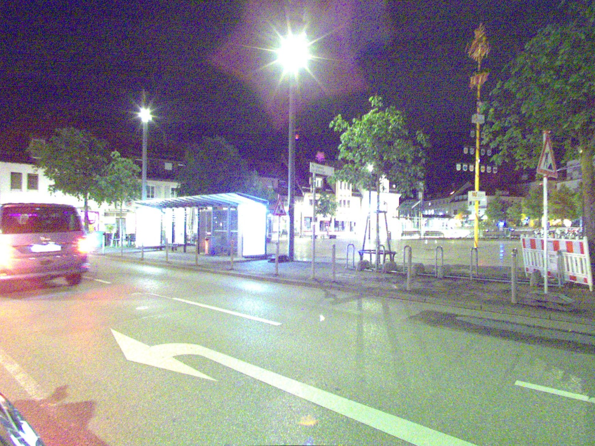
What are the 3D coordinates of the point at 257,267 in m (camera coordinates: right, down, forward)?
(-1.35, 1.46, 12.56)

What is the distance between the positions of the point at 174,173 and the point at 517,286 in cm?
3948

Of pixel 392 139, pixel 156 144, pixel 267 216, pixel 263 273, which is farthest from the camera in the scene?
pixel 156 144

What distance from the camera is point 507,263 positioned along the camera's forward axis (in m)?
13.3

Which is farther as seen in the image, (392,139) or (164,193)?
(164,193)

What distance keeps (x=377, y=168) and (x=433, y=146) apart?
1944 millimetres

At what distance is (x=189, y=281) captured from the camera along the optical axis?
392 inches

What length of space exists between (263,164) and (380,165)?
1710 inches

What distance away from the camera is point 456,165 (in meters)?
22.6

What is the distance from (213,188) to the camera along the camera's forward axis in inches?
1261

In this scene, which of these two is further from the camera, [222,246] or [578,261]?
[222,246]

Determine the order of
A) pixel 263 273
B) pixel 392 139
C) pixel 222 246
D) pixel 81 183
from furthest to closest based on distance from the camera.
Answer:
pixel 81 183 → pixel 222 246 → pixel 392 139 → pixel 263 273

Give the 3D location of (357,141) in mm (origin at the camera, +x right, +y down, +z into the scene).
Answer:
(1797, -2384, 11107)

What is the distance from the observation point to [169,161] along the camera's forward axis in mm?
41574

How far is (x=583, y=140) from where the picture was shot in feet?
27.9

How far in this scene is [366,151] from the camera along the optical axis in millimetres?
11973

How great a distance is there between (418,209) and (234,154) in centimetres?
2576

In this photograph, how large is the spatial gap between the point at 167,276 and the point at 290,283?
3.97 metres

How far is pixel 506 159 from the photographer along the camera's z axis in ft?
30.6

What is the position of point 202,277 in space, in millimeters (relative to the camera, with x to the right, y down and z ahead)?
(-2728, 1530, 10617)

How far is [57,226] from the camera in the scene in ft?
25.5

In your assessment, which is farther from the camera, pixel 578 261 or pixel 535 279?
pixel 535 279

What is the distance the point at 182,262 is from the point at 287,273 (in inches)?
219
